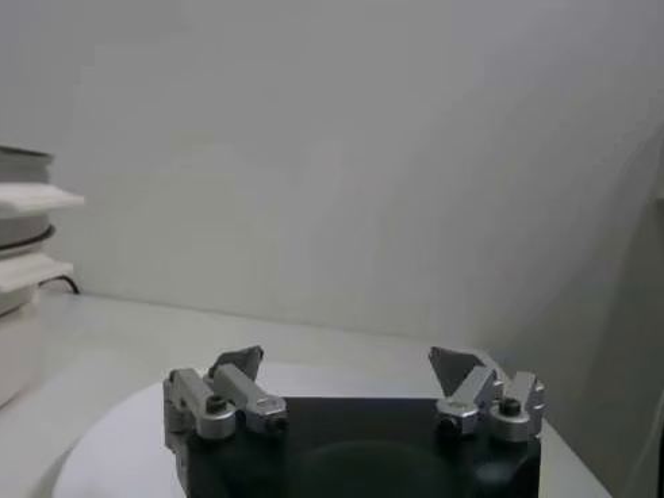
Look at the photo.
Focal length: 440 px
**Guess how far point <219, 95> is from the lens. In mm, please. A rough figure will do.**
633 millimeters.

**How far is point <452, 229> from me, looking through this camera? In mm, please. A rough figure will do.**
663 millimeters.

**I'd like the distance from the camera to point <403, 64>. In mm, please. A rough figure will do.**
622 millimeters.

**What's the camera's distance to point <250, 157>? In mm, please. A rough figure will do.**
647 millimeters.

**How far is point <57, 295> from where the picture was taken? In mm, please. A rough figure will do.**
665 millimeters.

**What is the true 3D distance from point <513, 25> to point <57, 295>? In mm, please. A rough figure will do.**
771 millimeters.

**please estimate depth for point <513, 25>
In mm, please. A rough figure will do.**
611 millimeters.

